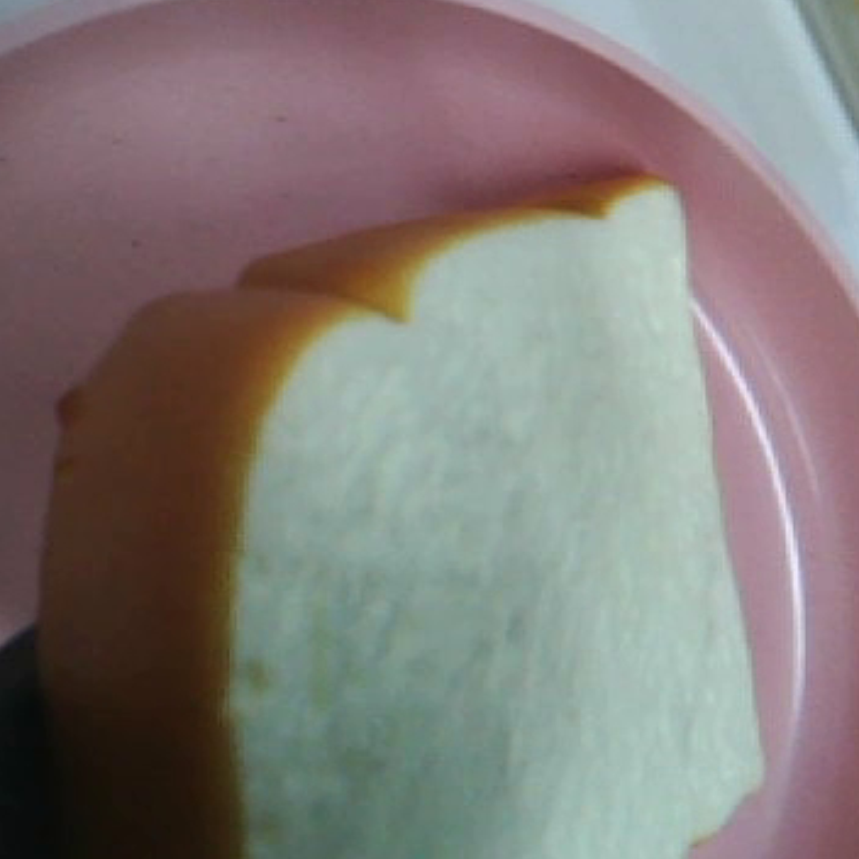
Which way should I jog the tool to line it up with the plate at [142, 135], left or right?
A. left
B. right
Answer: A. left
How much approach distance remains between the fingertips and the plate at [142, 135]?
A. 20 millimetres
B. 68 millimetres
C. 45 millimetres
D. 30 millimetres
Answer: B. 68 millimetres
